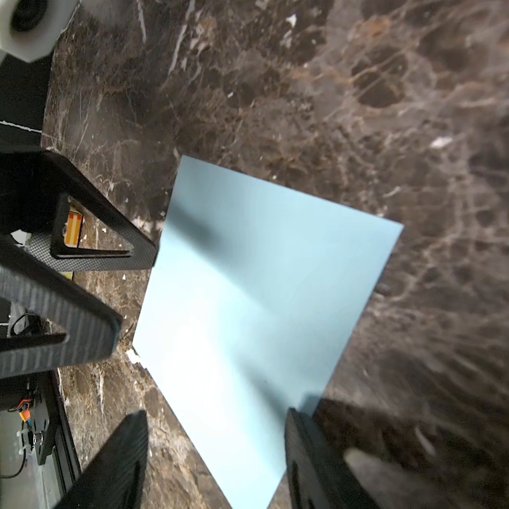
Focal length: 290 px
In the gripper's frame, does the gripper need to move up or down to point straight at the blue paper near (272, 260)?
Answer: Up
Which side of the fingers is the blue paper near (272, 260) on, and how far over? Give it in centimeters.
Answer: Right: 2.2 centimeters
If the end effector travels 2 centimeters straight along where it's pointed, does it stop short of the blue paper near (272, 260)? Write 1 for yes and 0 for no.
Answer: 1
